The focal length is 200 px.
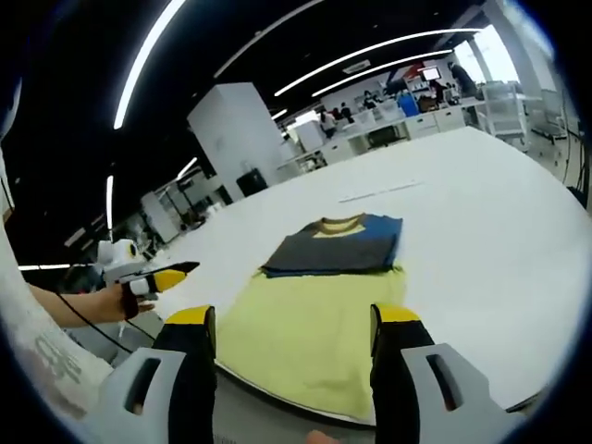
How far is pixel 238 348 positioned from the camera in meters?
0.29

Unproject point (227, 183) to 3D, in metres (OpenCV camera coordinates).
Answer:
(-1.216, -0.732, 3.494)

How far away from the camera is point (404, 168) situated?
61.9cm

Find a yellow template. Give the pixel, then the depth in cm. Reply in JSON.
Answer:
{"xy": [310, 338], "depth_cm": 25.5}

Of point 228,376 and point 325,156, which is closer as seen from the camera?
point 228,376

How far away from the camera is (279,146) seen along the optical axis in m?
2.79

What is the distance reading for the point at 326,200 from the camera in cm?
72.1

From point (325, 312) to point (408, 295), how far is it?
133mm

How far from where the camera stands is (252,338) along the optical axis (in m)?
0.30

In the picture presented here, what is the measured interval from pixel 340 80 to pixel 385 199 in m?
6.92

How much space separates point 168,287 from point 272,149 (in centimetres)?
337.9

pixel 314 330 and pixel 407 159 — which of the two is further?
pixel 407 159

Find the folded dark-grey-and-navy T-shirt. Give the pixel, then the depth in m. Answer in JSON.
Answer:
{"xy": [335, 248], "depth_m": 0.425}

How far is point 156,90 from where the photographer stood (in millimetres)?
1988

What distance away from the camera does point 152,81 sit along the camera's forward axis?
1.74m

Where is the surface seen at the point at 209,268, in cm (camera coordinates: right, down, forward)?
(-31.4, 17.6, 68.7)

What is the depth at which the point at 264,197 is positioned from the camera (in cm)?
131.5

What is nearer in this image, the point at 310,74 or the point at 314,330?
the point at 314,330

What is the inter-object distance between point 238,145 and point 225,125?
44.5cm

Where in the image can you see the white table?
(481,213)
